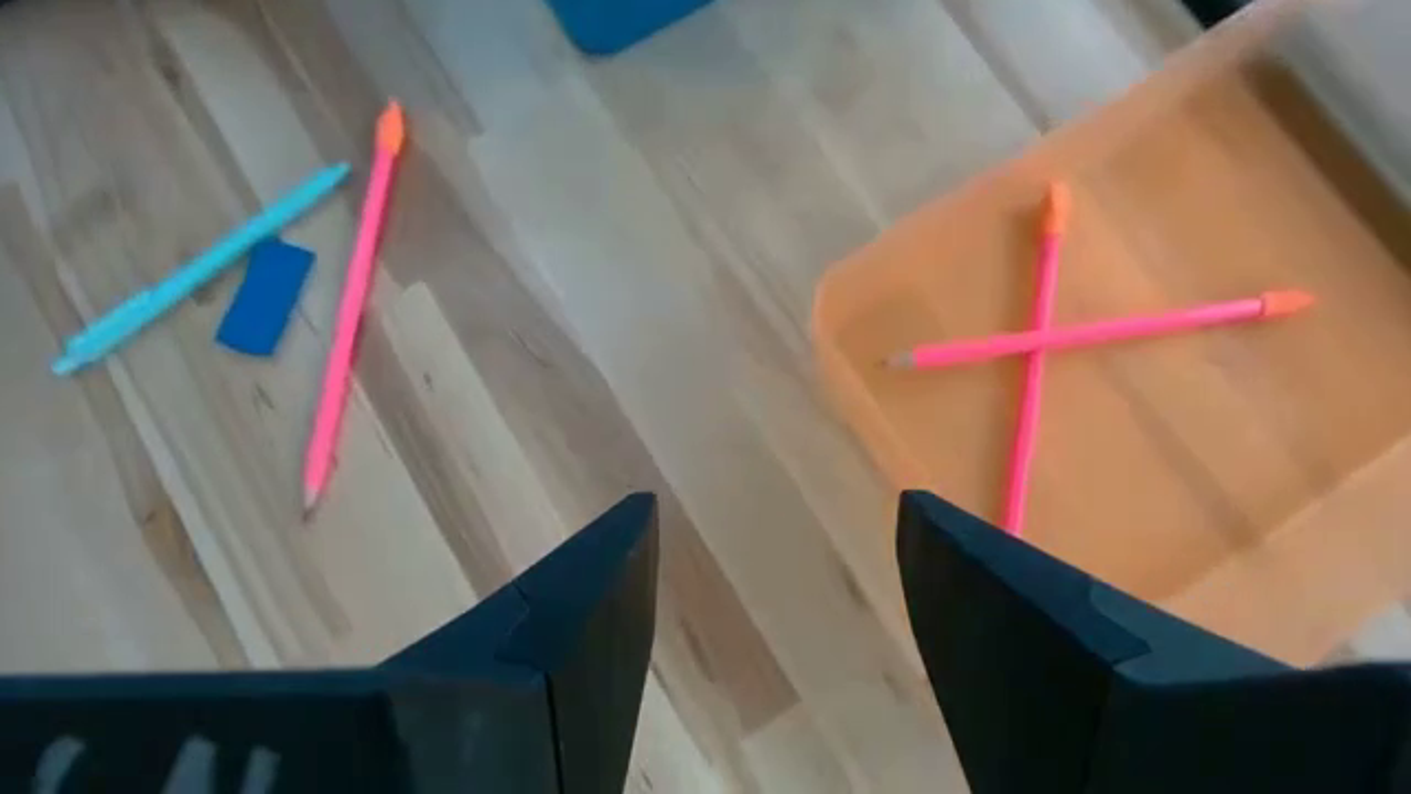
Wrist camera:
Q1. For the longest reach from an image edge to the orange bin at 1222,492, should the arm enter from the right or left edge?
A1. left

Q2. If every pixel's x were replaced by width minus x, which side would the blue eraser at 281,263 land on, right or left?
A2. right

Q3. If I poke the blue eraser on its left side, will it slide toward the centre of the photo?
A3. yes

